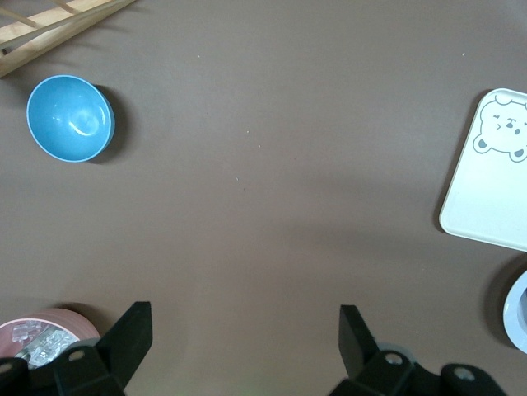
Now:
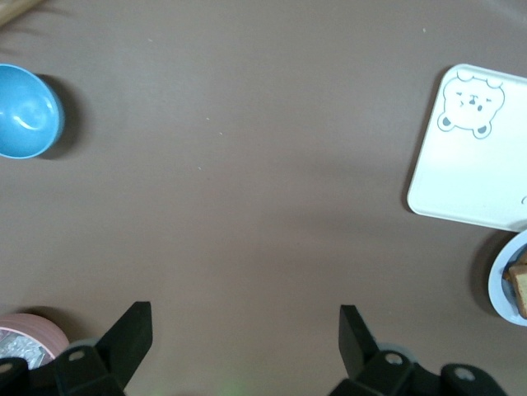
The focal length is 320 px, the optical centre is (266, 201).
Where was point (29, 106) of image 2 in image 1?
[83, 113]
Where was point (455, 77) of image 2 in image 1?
[493, 100]
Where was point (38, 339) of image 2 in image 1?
[75, 334]
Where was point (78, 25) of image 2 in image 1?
[134, 41]
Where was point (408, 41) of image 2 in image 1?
[446, 64]
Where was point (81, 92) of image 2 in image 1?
[131, 102]
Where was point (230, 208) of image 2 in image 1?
[264, 218]
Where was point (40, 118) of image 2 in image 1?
[93, 125]
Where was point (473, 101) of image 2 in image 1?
[510, 125]
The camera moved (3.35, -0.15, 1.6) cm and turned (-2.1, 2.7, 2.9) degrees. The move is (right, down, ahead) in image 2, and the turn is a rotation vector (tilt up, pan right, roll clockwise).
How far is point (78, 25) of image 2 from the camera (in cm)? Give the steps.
In image 1: (134, 41)
Lens distortion: small
With the camera's turn undone = (134, 41) rotated by (2.1, -2.7, -2.9) degrees = (105, 30)
Disparity in x = 105 - 78 = 27 px
Pixels from centre = 105 - 266 = -161 px
Depth = (focal length · move right - pixels from centre · move ahead) / disparity = (320 · 3.35 - (-161) · 1.6) / 27 = (1072 - (-257.6)) / 27 = 1329.6 / 27 = 49.2 cm
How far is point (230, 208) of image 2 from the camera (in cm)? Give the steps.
In image 1: (264, 218)
Lens distortion: small
With the camera's turn undone = (264, 218) rotated by (2.1, -2.7, -2.9) degrees = (249, 207)
Disparity in x = 249 - 230 = 19 px
Pixels from centre = 249 - 266 = -17 px
Depth = (focal length · move right - pixels from centre · move ahead) / disparity = (320 · 3.35 - (-17) · 1.6) / 19 = (1072 - (-27.2)) / 19 = 1099.2 / 19 = 57.9 cm
